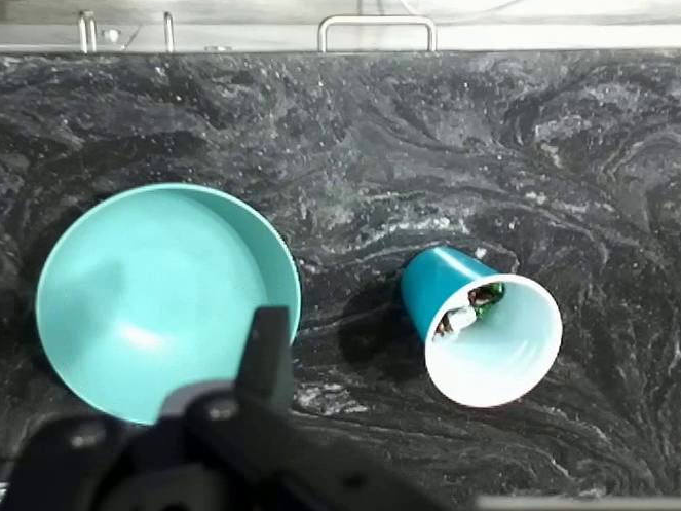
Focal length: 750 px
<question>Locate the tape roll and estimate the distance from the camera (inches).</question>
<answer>I can't spot any tape roll.</answer>
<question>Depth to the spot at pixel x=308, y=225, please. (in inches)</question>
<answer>about 22.4 inches</answer>
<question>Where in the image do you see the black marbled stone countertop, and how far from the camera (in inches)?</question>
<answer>x=672, y=145, 24.5 inches</answer>
